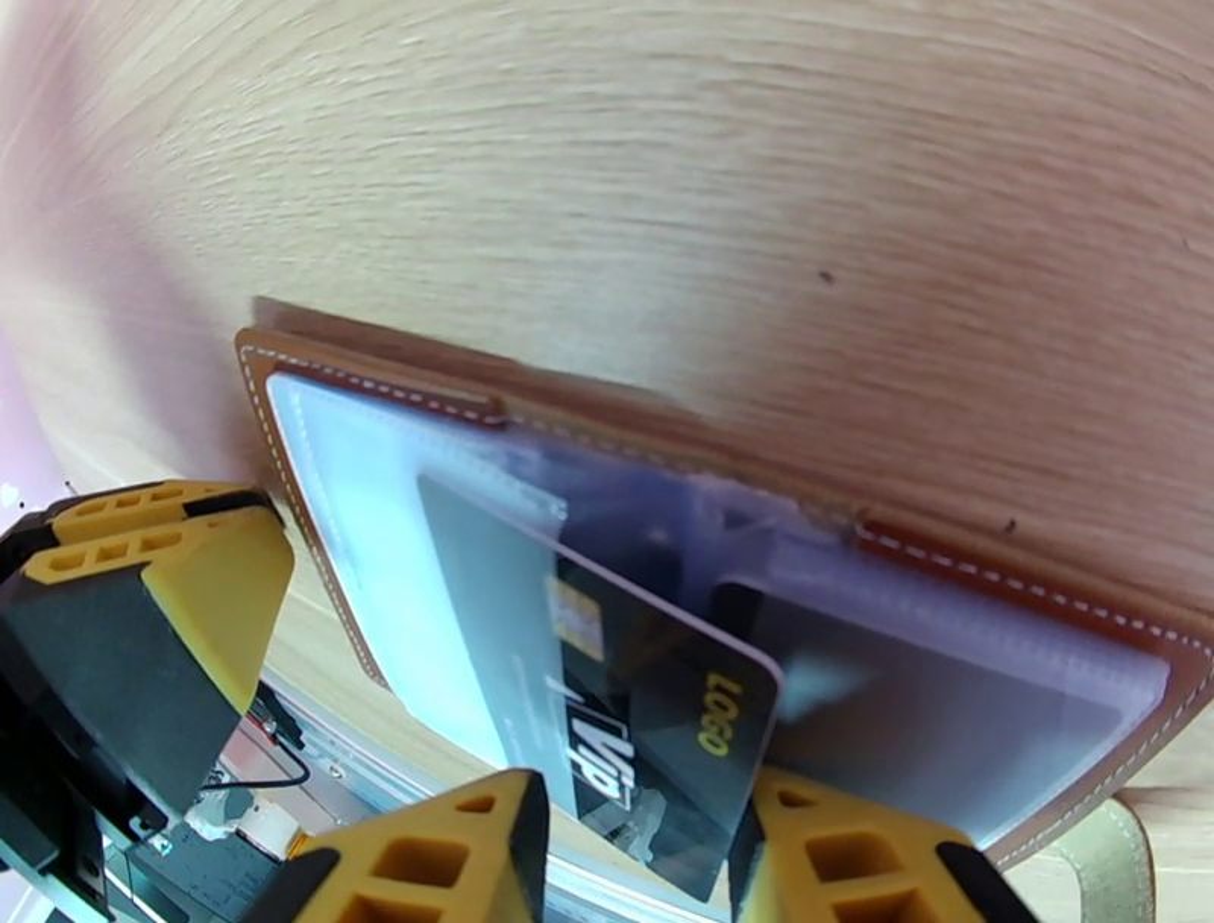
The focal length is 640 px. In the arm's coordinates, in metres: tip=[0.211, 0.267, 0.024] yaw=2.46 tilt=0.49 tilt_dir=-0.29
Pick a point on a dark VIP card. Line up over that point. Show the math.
Dark VIP card: pixel (642, 709)
Going straight down, the gripper lands at: (642, 791)
Offset right in the picture ≈ -0.001 m
Offset up in the picture ≈ 0.021 m
Picture right, in the arm's axes = (cos(yaw), sin(yaw)) = (cos(2.46), sin(2.46)) = (-0.777, 0.630)
Picture up, in the arm's axes = (-sin(yaw), cos(yaw)) = (-0.630, -0.777)
Move = offset right · picture right + offset up · picture up = -0.001 · (-0.777, 0.630) + 0.021 · (-0.630, -0.777) = (-0.012, -0.017) m
Target = tip + move = (0.211, 0.267) + (-0.012, -0.017) = (0.199, 0.250) m
Distance to move = √((-0.012)² + (-0.017)²) = 0.021 m
Lined up to begin with (within 0.02 m)? 0.021 ≥ 0.02, so no
